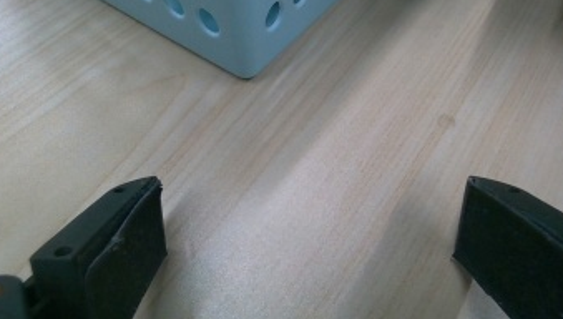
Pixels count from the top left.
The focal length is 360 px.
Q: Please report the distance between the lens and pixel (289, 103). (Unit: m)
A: 0.127
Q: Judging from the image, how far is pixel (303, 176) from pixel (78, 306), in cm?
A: 7.1
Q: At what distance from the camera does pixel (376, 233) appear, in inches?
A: 4.1
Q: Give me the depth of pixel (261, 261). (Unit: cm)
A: 10.0
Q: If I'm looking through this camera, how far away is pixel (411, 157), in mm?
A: 117
